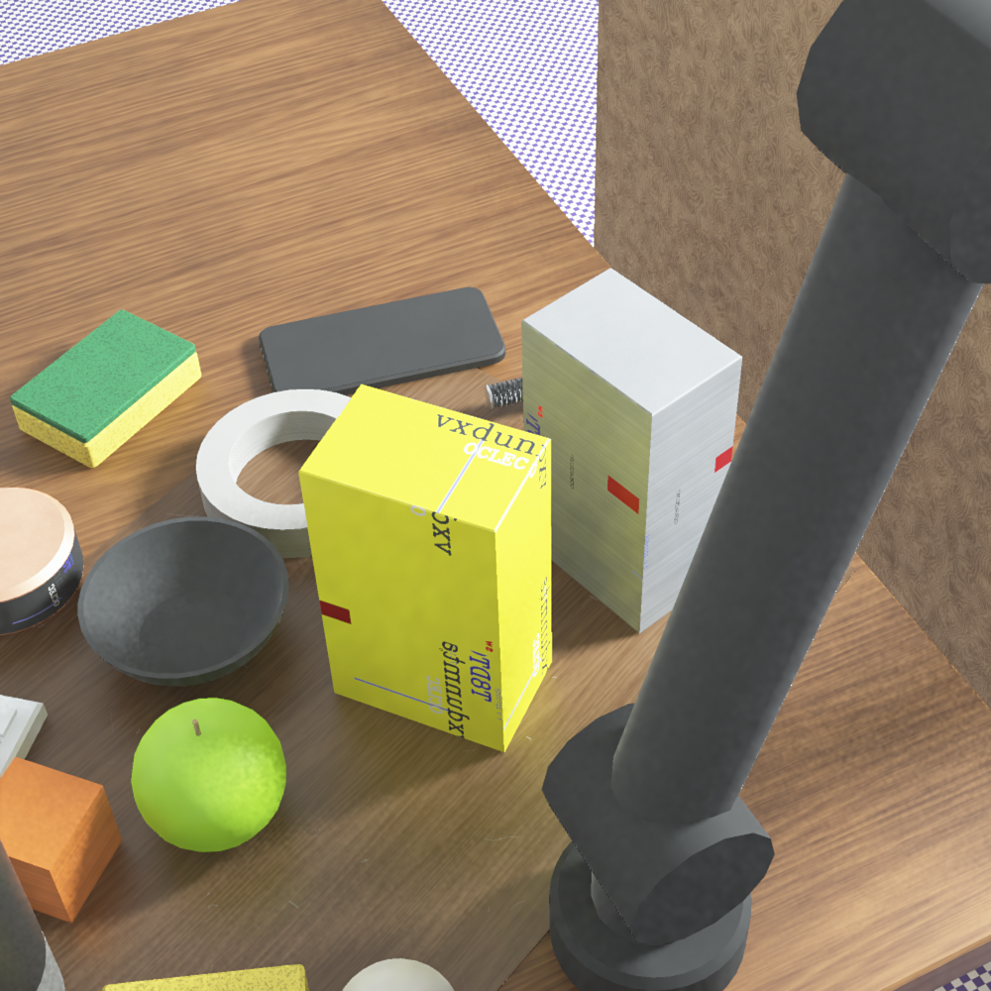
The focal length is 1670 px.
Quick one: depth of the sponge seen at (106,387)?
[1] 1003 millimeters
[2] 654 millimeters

[1] 1003 millimeters

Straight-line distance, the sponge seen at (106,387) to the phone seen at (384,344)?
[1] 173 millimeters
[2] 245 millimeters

[1] 173 millimeters

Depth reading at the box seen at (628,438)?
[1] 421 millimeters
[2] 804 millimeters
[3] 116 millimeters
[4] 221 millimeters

[2] 804 millimeters

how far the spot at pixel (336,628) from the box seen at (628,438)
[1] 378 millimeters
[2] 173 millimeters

[2] 173 millimeters

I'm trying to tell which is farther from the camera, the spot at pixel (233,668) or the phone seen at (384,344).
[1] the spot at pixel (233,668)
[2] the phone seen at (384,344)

[2] the phone seen at (384,344)

